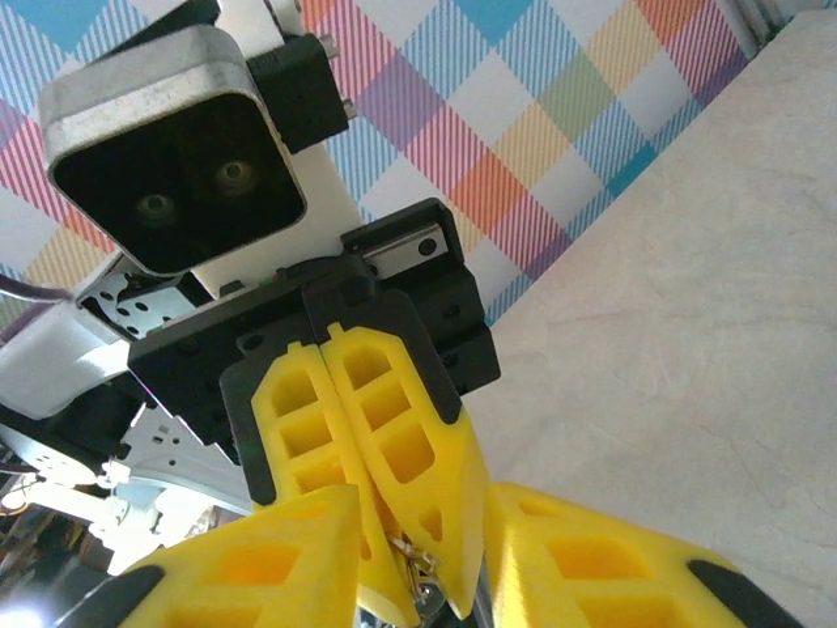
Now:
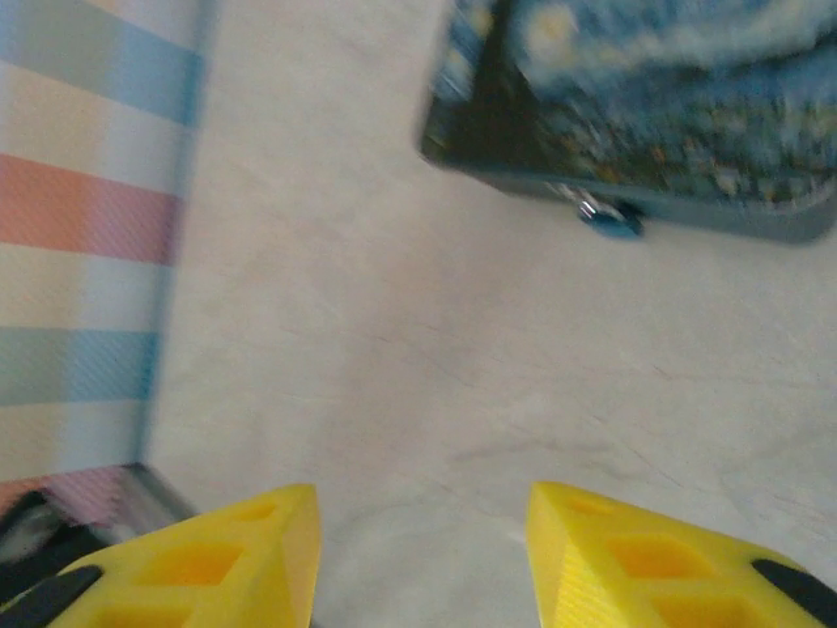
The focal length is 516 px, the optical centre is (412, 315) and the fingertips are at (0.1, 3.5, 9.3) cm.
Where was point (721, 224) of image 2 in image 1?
out of view
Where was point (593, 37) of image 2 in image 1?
out of view
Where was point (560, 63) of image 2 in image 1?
out of view
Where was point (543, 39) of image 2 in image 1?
out of view
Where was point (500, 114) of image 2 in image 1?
out of view
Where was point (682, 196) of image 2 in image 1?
out of view
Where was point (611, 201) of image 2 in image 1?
out of view
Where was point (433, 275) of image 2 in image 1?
[789, 409]
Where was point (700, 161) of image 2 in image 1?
out of view
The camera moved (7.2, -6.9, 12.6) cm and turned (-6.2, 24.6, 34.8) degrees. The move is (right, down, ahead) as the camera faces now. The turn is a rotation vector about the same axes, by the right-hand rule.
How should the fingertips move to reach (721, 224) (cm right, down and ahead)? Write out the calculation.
In image 1: out of view, so can't triangulate
Depth ≈ 21.0 cm
Right of the camera ≈ 12.7 cm
Down from the camera ≈ -3.8 cm
From the fingertips = (right, down, depth) - fingertips = (12.7, -3.8, 21.0) - (0.1, 3.5, 9.3) = (12.6, -7.3, 11.7) cm
Between the fingers? no
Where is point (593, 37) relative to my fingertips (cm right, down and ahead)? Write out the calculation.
In image 1: out of view, so can't triangulate
Depth ≈ 20.1 cm
Right of the camera ≈ 7.1 cm
Down from the camera ≈ -11.0 cm
From the fingertips = (right, down, depth) - fingertips = (7.1, -11.0, 20.1) - (0.1, 3.5, 9.3) = (7.0, -14.5, 10.8) cm
Between the fingers? no
